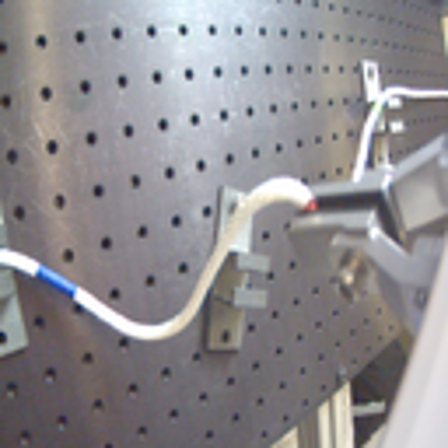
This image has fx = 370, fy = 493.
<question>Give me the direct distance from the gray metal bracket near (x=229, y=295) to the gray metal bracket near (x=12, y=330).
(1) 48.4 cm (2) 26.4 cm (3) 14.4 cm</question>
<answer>3</answer>
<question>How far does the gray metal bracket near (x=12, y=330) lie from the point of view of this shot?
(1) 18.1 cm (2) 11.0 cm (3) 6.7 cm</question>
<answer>1</answer>
